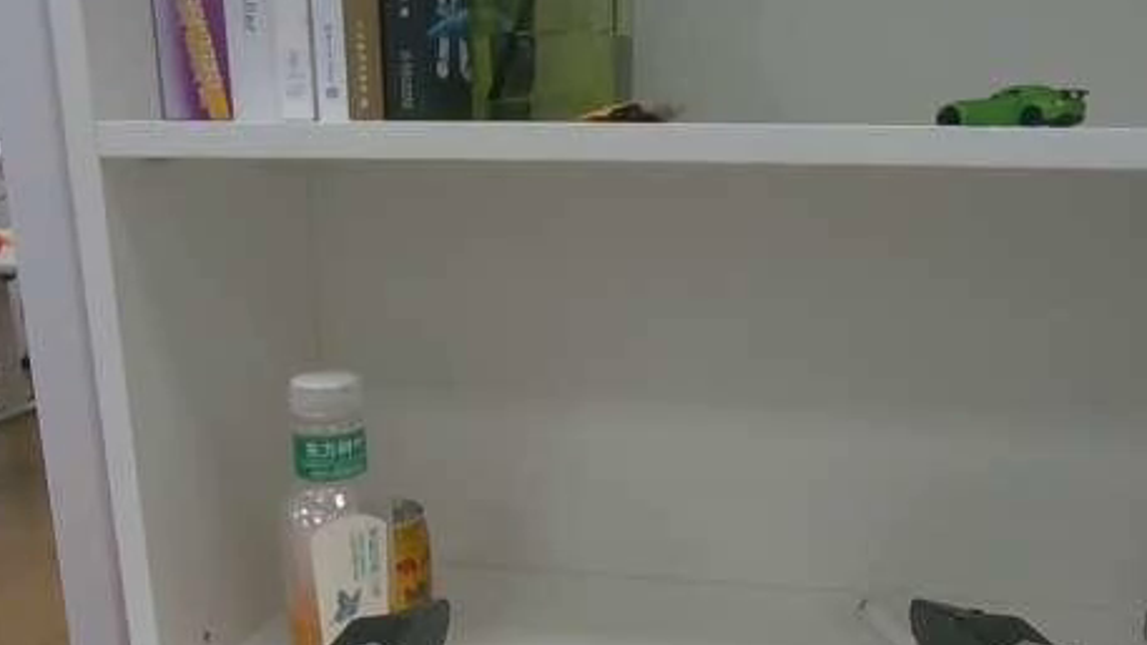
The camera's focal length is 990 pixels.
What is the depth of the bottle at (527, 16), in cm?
58.4
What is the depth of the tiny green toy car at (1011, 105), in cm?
53.1
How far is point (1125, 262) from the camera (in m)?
0.672
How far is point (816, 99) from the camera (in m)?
0.679
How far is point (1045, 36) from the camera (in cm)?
64.8
